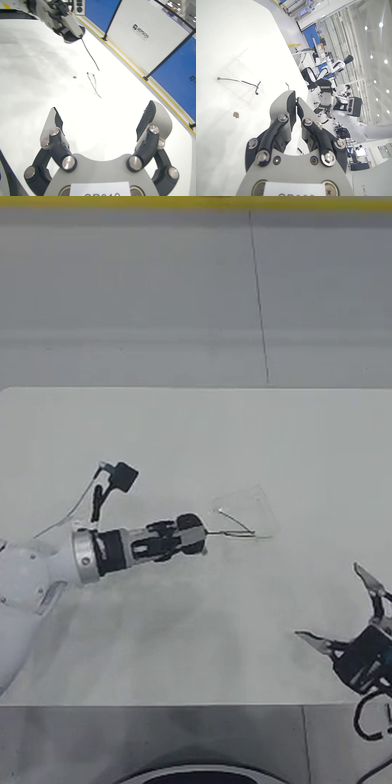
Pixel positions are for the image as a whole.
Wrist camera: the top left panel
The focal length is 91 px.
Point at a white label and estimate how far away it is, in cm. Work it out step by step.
Location: (100, 188)
Edge pixels: (70, 188), (129, 188)
Span in pixels = 129 - 70 = 59 px
Physical span ≈ 3.2 cm
Distance = focal length · physical span / span in pixels = 91 · 3.2 / 59 = 4.9 cm
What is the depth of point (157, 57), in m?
1.615
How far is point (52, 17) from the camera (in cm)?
18.6
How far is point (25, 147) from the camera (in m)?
0.166
